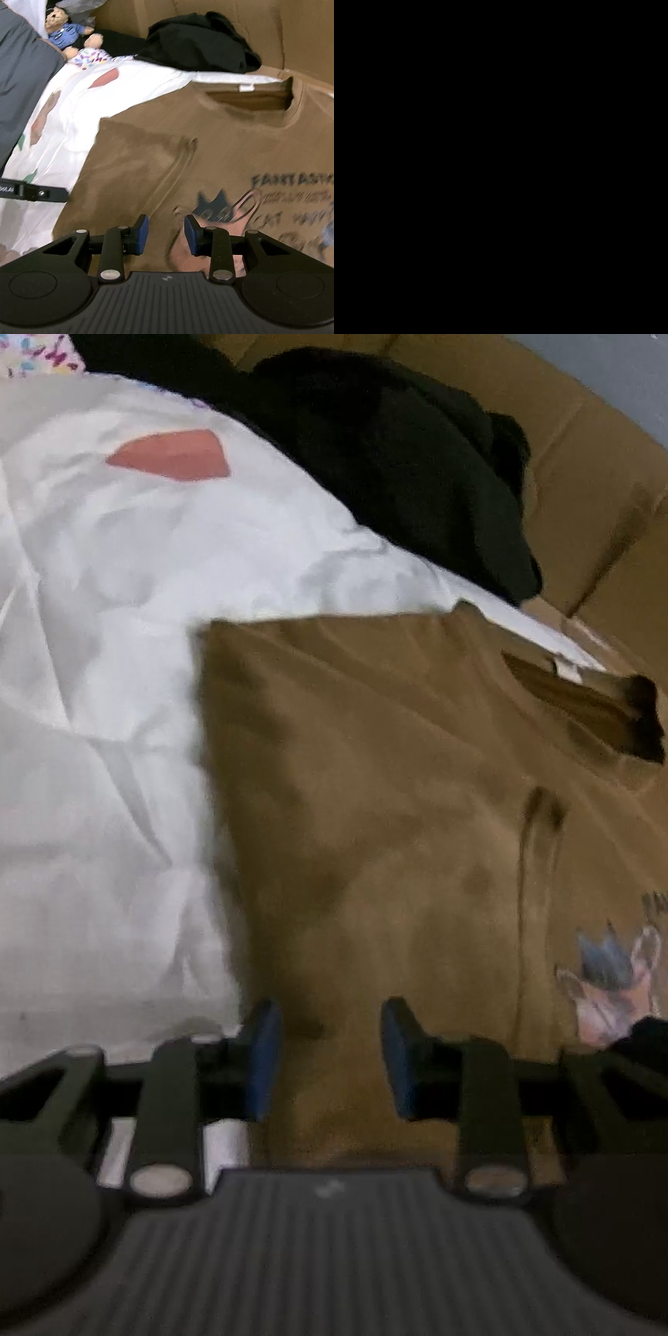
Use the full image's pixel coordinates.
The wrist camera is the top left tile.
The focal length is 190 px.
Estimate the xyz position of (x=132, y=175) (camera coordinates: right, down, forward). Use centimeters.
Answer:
(-4.6, 1.1, 24.9)

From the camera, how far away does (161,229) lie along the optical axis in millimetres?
203

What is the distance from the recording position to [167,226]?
204 mm

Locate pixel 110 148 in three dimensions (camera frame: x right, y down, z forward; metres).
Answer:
(-0.089, -0.030, 0.292)

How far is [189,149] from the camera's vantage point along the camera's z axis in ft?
0.825

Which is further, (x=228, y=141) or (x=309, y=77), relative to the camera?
(x=309, y=77)

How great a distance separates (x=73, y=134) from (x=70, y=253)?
34.6 centimetres

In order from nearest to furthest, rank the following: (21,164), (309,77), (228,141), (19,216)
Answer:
1. (228,141)
2. (19,216)
3. (309,77)
4. (21,164)

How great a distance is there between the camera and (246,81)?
0.318 meters

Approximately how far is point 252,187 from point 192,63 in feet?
1.029

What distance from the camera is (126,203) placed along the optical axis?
0.228m

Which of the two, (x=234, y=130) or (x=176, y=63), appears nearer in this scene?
(x=234, y=130)

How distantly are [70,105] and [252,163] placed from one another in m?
0.395

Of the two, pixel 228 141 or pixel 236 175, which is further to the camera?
pixel 228 141

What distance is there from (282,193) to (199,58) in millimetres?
327

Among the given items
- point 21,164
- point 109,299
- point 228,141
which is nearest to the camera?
point 109,299

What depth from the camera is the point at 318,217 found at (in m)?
0.149

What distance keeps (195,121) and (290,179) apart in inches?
6.23

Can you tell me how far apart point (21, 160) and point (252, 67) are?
25.12 inches

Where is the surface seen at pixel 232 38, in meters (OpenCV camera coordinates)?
(0.157, -0.313, 0.364)

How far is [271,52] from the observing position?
35.8cm

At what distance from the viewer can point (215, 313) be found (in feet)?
0.125

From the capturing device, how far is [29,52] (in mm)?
360
